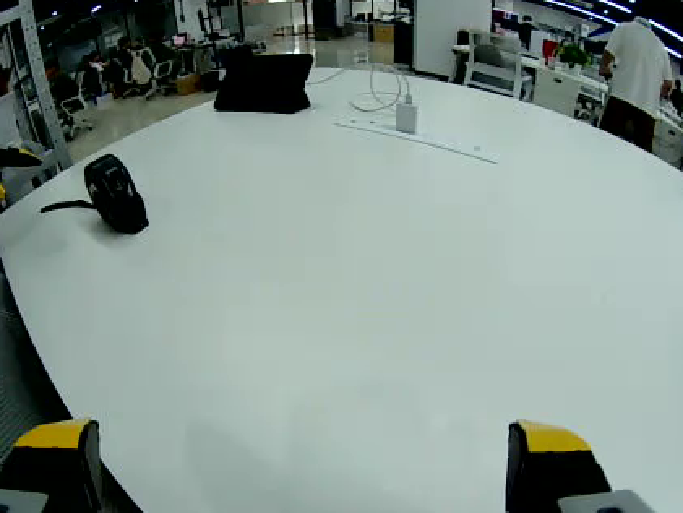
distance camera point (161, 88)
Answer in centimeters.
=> 419.9
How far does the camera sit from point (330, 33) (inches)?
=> 211.4
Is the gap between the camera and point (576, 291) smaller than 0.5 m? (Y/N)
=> Y
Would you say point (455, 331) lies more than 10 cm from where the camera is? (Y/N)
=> Y
